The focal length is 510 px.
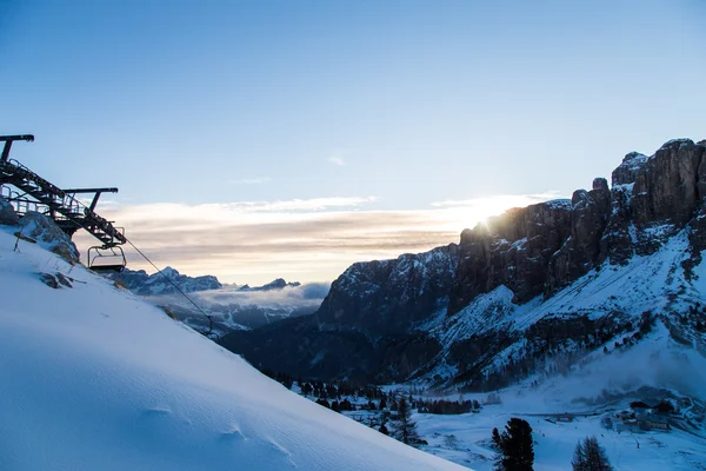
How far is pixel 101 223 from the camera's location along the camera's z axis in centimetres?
2822

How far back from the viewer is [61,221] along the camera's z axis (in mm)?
27484

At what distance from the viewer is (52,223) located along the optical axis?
24250mm

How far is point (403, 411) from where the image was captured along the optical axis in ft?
190

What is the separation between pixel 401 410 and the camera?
58656 mm

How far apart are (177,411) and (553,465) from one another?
279 ft

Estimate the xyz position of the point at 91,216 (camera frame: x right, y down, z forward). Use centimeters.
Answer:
(-1412, -105, 2745)

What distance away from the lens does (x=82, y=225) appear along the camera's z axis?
90.5ft

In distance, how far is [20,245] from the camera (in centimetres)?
1827

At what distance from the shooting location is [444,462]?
44.3 feet

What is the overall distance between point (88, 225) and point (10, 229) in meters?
6.15

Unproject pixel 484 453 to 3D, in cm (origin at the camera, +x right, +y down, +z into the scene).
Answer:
(1940, 3228, 7525)

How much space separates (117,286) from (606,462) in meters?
69.3

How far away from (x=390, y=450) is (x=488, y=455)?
234 ft

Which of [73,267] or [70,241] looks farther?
[70,241]

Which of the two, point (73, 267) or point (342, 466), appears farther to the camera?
point (73, 267)

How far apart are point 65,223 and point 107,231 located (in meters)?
2.13

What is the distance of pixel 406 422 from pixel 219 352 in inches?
1749

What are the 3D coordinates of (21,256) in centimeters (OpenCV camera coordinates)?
(-1056, 66, 1622)

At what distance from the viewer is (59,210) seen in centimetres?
2659

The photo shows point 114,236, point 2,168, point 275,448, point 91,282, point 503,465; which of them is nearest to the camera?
point 275,448

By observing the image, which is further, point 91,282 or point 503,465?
point 503,465

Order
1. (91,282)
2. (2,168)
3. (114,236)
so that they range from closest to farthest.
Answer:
(91,282)
(2,168)
(114,236)
